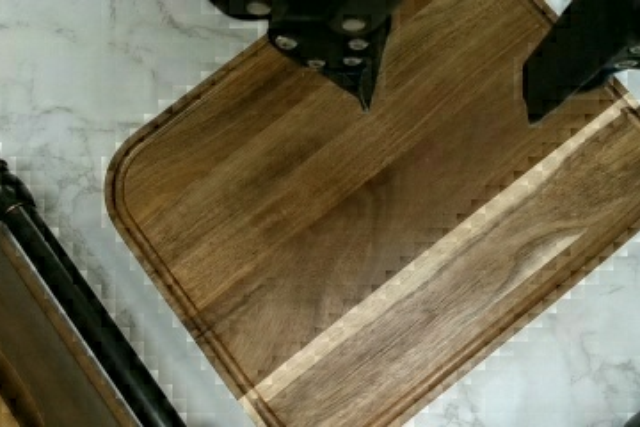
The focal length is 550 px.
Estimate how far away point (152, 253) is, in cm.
44.0
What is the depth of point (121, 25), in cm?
47.8
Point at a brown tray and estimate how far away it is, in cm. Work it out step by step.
Pixel: (356, 241)
Opposite edges: (294, 66), (505, 337)
Size in the image = √((505 − 294)² + (337 − 66)²) = 343 px
Real size ≈ 27.8 cm
Depth = focal length × real size / size in the image = 550 × 27.8 / 343 = 44.6 cm
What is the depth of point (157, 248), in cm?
44.0
